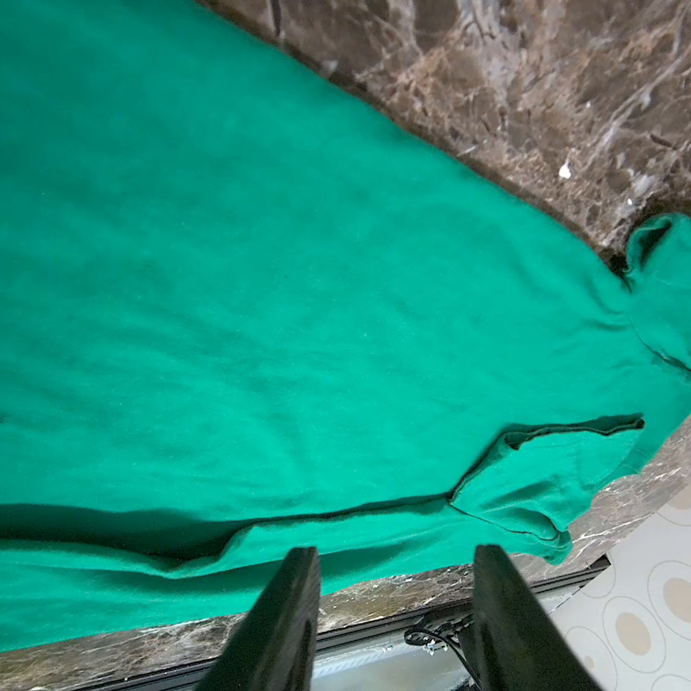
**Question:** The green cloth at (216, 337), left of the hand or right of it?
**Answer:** Left.

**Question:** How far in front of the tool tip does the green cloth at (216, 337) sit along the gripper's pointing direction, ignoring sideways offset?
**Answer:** 8.0 cm.

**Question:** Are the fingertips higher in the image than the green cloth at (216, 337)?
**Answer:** No.

